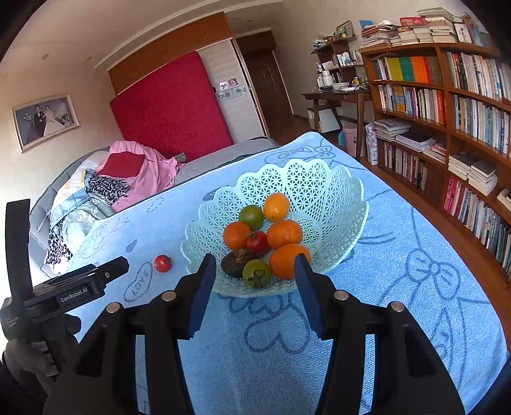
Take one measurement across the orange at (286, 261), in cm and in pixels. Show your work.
True span ≈ 3.8 cm
Opposite edges: (274, 274), (302, 246)
Span in the image = √((302 - 274)² + (274 - 246)²) = 40 px
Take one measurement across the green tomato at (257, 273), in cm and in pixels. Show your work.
True span ≈ 2.7 cm
Opposite edges: (242, 273), (271, 273)
Span in the image = 271 - 242 = 29 px
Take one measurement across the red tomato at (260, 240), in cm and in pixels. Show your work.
True span ≈ 2.4 cm
Opposite edges: (253, 251), (265, 234)
Span in the image = √((265 - 253)² + (251 - 234)²) = 21 px
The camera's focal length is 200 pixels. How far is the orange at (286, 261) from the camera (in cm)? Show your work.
Distance from the camera = focal length × true span / span in the image = 200 × 3.8 / 40 = 19.0 cm
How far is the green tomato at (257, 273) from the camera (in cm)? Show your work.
Distance from the camera = focal length × true span / span in the image = 200 × 2.7 / 29 = 18.6 cm
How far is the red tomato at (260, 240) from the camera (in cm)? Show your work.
Distance from the camera = focal length × true span / span in the image = 200 × 2.4 / 21 = 22.9 cm
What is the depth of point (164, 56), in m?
2.38
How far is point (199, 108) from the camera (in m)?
2.66
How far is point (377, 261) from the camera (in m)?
0.17
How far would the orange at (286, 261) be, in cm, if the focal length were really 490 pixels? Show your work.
Distance from the camera = focal length × true span / span in the image = 490 × 3.8 / 40 = 46.5 cm
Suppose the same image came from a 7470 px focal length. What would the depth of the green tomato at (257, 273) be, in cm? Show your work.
Distance from the camera = focal length × true span / span in the image = 7470 × 2.7 / 29 = 695.5 cm
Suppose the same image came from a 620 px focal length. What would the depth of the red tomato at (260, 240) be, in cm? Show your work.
Distance from the camera = focal length × true span / span in the image = 620 × 2.4 / 21 = 70.9 cm
